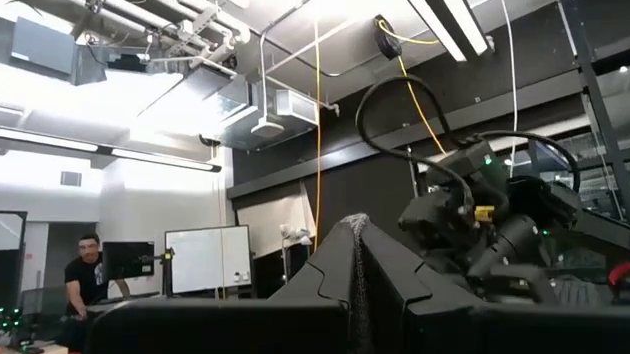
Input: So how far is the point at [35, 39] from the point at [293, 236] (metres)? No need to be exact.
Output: 3.6 m
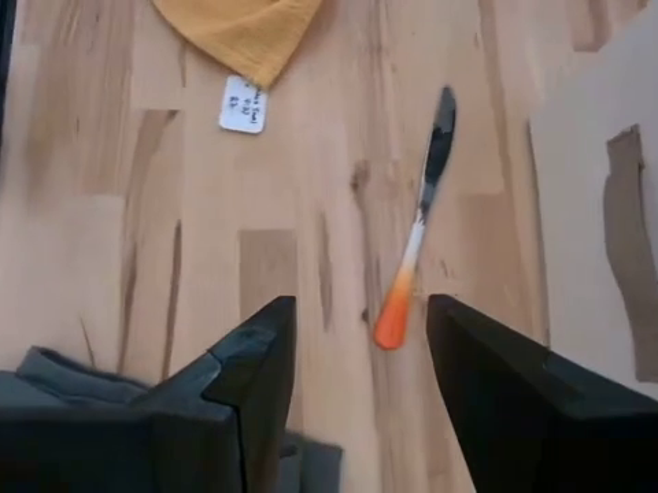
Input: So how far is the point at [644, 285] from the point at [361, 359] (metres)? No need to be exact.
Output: 0.2 m
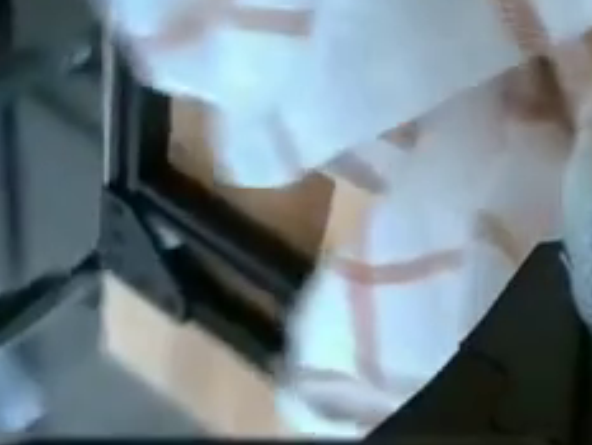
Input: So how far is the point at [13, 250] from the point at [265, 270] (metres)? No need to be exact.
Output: 1.9 m
